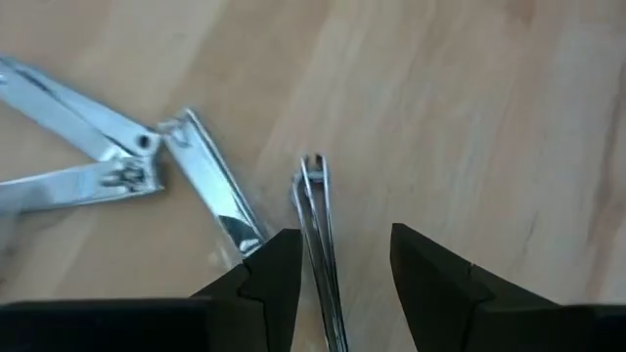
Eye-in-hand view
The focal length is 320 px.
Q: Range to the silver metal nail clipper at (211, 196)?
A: It's roughly 127 mm from the lens.
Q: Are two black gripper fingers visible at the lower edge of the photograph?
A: Yes, two black gripper fingers are visible at the lower edge.
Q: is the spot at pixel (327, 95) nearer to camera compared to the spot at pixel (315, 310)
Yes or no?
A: No.
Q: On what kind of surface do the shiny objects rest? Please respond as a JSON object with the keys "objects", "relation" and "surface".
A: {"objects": "shiny metal objects", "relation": "on", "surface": "wood-grained surface"}
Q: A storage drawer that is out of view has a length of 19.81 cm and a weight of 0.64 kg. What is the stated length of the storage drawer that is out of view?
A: The stated length of the storage drawer is 19.81 cm.
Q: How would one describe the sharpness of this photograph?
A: Somewhat soft and blurry
